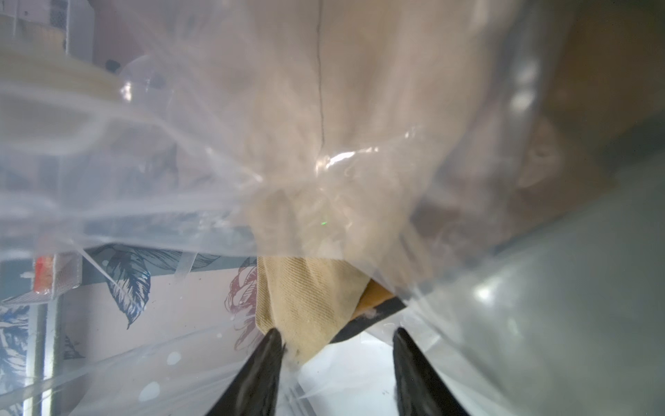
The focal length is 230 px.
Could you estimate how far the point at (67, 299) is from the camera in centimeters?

38.8 cm

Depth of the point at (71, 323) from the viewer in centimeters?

39.2 cm

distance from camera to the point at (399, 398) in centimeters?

9.2 cm

